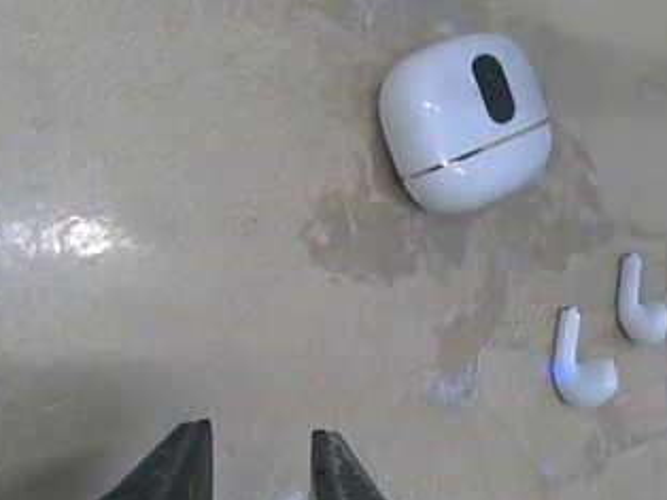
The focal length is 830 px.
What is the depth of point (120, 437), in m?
0.174
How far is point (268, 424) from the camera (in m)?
0.196
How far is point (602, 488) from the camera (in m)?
0.269
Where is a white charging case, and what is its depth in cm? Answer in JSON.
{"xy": [464, 103], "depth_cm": 21.1}
